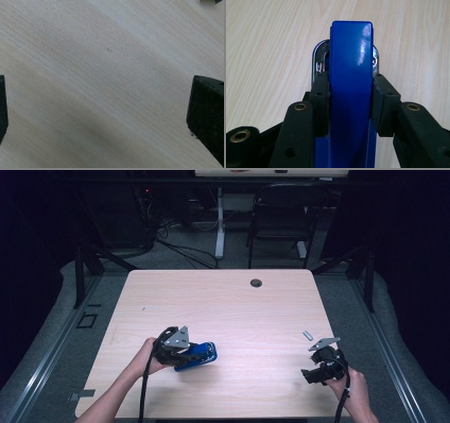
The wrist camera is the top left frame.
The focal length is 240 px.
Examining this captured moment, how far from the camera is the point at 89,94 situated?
0.14 meters

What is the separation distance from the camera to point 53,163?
13.4 centimetres

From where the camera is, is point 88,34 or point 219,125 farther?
point 88,34

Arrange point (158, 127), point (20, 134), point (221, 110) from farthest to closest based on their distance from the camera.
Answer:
point (158, 127) → point (20, 134) → point (221, 110)

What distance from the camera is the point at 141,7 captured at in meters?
0.16

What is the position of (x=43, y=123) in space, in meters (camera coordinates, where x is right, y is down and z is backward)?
(-0.039, 0.023, -0.135)

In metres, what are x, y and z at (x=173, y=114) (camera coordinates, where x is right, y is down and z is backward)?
(0.038, 0.019, -0.159)

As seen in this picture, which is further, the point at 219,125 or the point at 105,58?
the point at 105,58

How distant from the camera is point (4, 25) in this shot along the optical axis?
0.13 m

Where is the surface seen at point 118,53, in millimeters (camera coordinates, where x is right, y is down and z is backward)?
(4, -19, -152)

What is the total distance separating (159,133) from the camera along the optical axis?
155mm

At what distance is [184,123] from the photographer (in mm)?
161

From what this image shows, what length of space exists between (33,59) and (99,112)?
0.165 feet

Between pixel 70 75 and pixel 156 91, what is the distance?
5.5 centimetres

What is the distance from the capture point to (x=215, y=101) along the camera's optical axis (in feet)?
0.29

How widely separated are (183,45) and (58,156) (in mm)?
107

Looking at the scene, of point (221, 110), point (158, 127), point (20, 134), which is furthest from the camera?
point (158, 127)

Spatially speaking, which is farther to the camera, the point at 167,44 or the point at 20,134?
the point at 167,44

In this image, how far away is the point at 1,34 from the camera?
132 millimetres

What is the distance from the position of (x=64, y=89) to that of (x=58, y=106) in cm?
1.0

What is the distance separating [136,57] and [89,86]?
0.117 ft

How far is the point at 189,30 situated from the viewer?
169mm

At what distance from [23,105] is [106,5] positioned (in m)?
0.08
